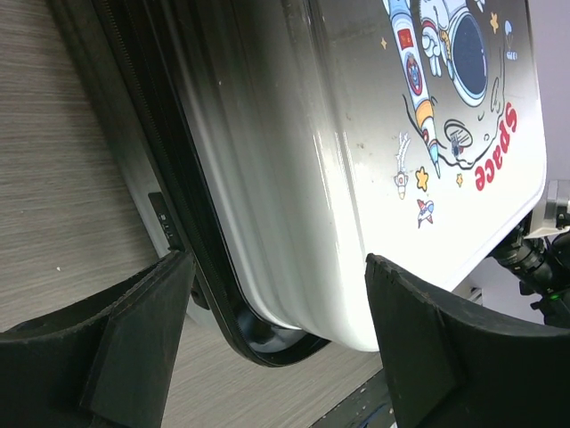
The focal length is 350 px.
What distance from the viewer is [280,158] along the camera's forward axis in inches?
7.11

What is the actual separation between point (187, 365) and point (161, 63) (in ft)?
0.939

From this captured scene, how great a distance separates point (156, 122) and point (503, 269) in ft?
2.866

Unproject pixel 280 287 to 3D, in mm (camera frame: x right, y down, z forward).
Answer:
(-3, 46, 223)

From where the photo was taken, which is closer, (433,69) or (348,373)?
(433,69)

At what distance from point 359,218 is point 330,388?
398 mm

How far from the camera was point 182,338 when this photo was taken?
351 millimetres

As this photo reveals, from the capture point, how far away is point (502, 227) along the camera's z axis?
12.51 inches

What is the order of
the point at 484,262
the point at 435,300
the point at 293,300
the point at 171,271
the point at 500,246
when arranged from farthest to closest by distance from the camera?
1. the point at 484,262
2. the point at 500,246
3. the point at 293,300
4. the point at 171,271
5. the point at 435,300

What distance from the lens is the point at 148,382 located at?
0.101 metres

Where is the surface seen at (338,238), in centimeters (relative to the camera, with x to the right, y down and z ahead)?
(2.8, 1.2, 18.6)

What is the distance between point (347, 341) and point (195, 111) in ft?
0.536

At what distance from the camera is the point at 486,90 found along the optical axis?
11.67 inches

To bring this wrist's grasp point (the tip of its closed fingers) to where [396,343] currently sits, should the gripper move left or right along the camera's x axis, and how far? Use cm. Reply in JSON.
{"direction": "right", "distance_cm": 3.8}

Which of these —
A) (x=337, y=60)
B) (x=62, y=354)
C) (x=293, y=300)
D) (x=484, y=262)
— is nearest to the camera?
(x=62, y=354)

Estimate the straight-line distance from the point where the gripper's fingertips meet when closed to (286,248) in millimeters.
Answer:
55

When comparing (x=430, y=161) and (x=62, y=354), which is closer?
(x=62, y=354)

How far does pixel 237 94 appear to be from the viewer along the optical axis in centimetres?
18.5

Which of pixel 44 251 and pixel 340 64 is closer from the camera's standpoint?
pixel 340 64

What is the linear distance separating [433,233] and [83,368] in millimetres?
214

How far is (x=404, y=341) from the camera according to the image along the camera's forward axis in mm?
102

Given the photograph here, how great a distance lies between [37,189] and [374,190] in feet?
0.845

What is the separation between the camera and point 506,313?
0.842m

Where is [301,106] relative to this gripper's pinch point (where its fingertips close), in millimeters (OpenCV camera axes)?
(11, -70, 17)

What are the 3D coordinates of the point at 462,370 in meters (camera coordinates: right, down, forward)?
(0.036, 0.031, 0.070)

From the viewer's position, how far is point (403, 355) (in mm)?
102

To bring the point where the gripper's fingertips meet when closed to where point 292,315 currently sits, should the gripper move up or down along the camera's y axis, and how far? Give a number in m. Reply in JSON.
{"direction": "down", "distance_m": 0.046}
